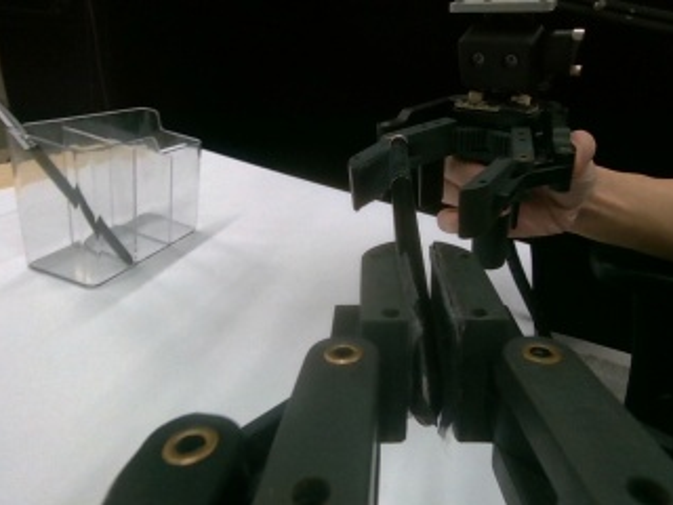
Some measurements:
Prompt: Which is closest to the camera between the surface at <70, 93> and the surface at <514, 129>?
[A] the surface at <70, 93>
[B] the surface at <514, 129>
Response: [B]

Prompt: Find the real distance, not the image one, between the surface at <118, 375> and the surface at <278, 139>.
[A] 1522 millimetres
[B] 830 millimetres
Response: [B]

Prompt: Measured from the camera, is the surface at <278, 139> farther than the surface at <76, 154>?
[A] Yes
[B] No
Response: [A]

Prompt: Report the depth difference of the surface at <247, 203> with respect to the surface at <118, 375>.
[A] 430 millimetres
[B] 242 millimetres
Response: [B]

Prompt: Distance of the surface at <76, 154> relative to the surface at <70, 93>?
[A] 2055 millimetres
[B] 1052 millimetres
[C] 538 millimetres
[D] 275 millimetres
Response: [B]

Prompt: Estimate the camera's range to the surface at <455, 405>.
[A] 131 millimetres
[B] 80 millimetres
Response: [B]

Prompt: Give an estimate of the distance between the surface at <514, 129> and the surface at <455, 405>.
[A] 179 millimetres
[B] 722 millimetres
[C] 359 millimetres
Response: [A]

